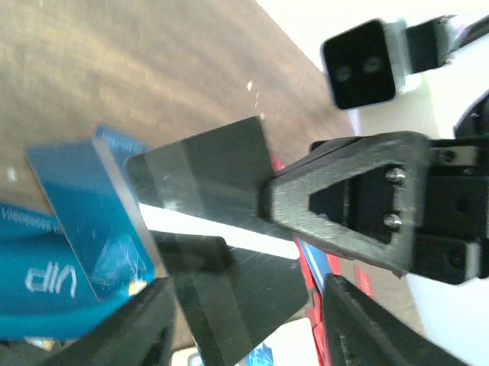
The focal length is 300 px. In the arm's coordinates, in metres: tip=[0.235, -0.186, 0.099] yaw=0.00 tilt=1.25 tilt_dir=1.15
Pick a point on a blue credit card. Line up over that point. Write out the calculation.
Blue credit card: pixel (85, 186)
Spot straight below the gripper: (208, 303)
Gap right in the image ≈ -0.029 m
Gap up in the image ≈ 0.068 m
Image right, in the arm's axes = (cos(yaw), sin(yaw)) = (cos(0.00), sin(0.00)) = (1.000, 0.000)
Image up, in the arm's axes = (-sin(yaw), cos(yaw)) = (0.000, 1.000)
Move = gap right * image right + gap up * image up = -0.029 * (1.000, 0.000) + 0.068 * (0.000, 1.000) = (-0.029, 0.068) m
Goal = tip + move = (0.235, -0.186) + (-0.029, 0.068) = (0.206, -0.118) m
Length of the move = sqrt((-0.029)^2 + 0.068^2) = 0.074 m
Lined up before the move (within 0.02 m)? 0.074 >= 0.02, so no
